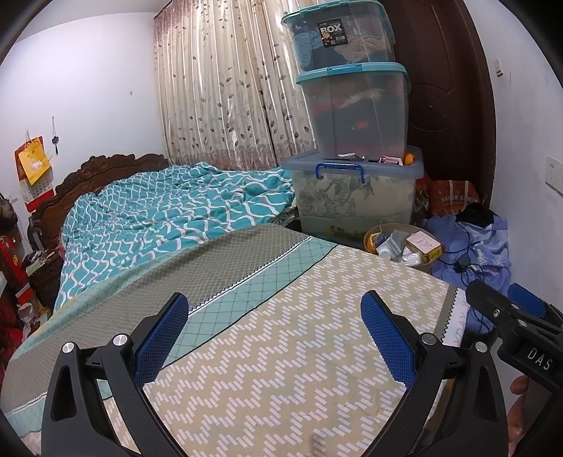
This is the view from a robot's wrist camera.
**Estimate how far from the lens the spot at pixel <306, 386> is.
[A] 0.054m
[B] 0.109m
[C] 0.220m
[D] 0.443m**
[C]

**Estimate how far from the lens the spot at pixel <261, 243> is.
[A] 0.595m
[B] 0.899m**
[A]

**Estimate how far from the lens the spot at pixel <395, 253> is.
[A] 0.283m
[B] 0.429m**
[B]

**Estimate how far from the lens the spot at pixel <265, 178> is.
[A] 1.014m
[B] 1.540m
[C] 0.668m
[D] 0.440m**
[A]

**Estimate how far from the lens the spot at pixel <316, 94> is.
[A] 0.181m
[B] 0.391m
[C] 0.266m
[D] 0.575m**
[D]

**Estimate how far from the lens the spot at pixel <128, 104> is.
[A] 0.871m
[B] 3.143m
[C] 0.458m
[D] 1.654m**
[D]

